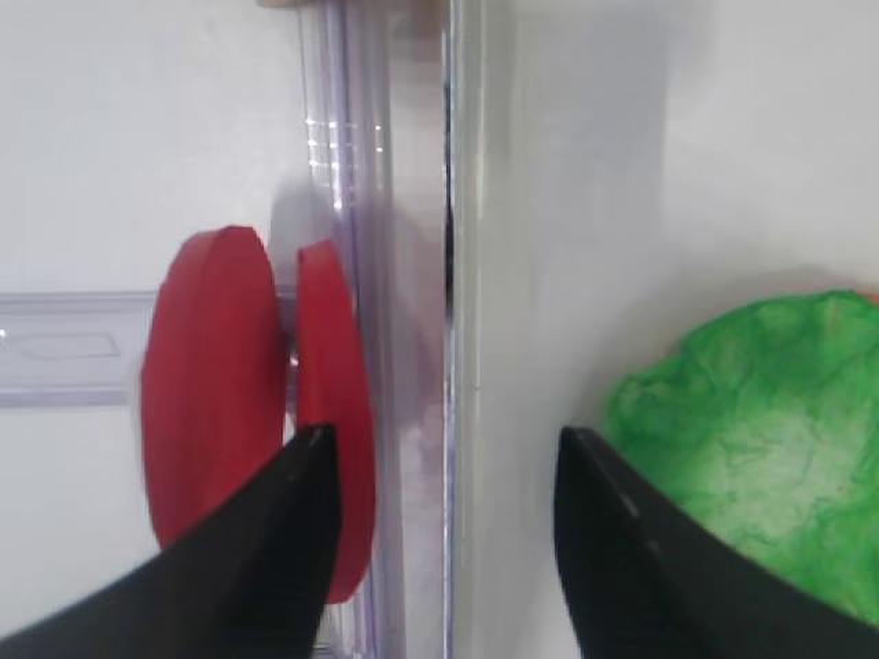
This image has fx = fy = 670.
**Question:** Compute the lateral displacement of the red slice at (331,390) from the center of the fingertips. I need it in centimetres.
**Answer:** 2.1 centimetres to the left

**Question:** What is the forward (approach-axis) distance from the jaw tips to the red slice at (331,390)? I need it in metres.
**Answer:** 0.006 metres

